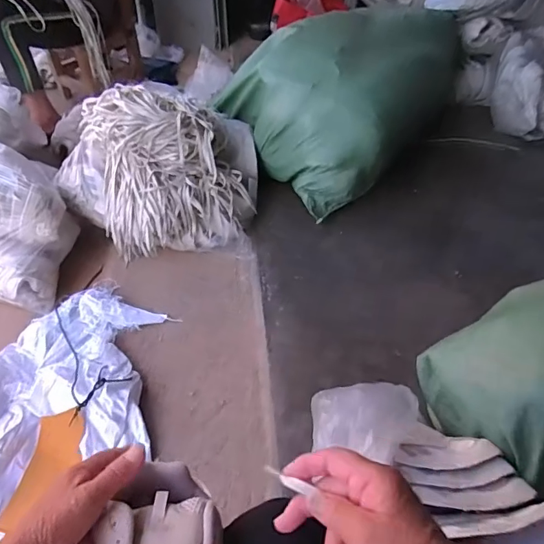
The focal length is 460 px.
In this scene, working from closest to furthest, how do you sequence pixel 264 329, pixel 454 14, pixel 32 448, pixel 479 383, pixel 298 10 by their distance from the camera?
1. pixel 479 383
2. pixel 32 448
3. pixel 264 329
4. pixel 454 14
5. pixel 298 10

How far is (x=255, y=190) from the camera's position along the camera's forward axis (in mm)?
1368

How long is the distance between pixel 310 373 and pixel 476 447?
349 millimetres

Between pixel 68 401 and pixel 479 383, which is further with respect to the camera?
pixel 68 401

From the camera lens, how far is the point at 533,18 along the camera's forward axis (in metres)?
1.619

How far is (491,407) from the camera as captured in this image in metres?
0.736

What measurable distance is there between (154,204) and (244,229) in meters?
0.261

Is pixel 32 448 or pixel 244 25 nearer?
pixel 32 448

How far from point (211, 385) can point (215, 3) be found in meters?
1.997

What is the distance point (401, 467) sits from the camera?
0.728 m

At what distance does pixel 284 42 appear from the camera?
1.351m

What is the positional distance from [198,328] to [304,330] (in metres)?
0.252

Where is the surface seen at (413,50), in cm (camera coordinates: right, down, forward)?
(43.0, -67.1, 140.1)

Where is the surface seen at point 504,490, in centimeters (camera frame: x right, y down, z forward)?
(35.0, 32.9, 70.0)

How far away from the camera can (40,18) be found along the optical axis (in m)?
1.634

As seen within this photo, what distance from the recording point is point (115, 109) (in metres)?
1.243

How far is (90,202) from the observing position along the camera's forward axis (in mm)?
1226

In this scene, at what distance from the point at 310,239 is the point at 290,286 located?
0.182 meters

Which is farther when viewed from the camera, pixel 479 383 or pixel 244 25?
pixel 244 25

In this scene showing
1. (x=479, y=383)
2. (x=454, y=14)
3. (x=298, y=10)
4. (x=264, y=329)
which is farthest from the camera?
(x=298, y=10)

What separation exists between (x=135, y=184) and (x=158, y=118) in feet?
0.604

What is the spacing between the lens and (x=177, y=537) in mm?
369

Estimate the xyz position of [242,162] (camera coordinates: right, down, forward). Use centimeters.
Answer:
(-8.9, -32.8, 137.9)
